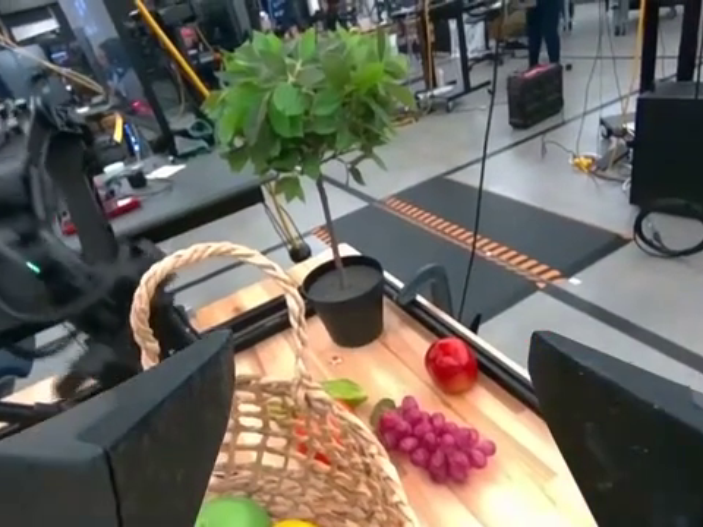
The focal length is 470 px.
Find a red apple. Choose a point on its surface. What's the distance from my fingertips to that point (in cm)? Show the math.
Where the fingertips would meet: at (390, 347), depth ≈ 10.9 cm
Red apple: at (451, 363), depth ≈ 56.9 cm
Forward = object depth - fingertip depth = 56.9 - 10.9 = 46.0 cm
Right of the fingertips ≈ 11.9 cm
Down from the fingertips ≈ 9.8 cm
Straight-line distance = √(forward² + right² + down²) = √(46.0² + 11.9² + 9.8²) = 48.5 cm
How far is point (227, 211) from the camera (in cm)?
102.4
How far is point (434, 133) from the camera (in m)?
4.383
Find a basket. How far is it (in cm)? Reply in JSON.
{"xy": [305, 460], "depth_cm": 43.1}
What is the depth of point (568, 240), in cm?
235.4
